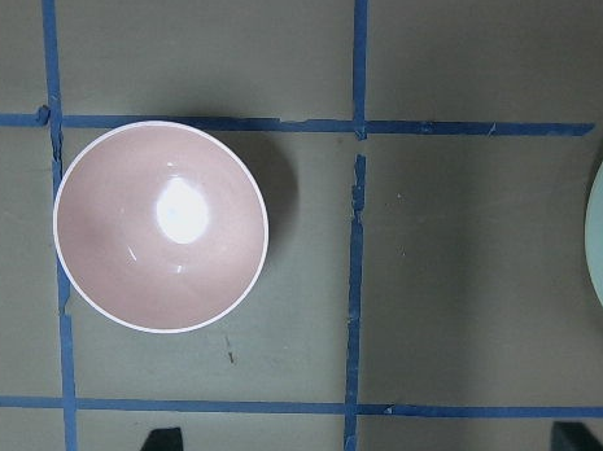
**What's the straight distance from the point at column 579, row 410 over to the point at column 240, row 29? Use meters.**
Approximately 0.420 m

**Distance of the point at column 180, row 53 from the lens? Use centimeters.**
Approximately 46.4 cm

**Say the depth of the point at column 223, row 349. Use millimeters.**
Approximately 504 mm

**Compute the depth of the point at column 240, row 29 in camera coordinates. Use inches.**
Approximately 18.1 in

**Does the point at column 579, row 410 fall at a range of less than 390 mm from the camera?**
No

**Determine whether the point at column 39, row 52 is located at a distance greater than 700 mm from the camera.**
No

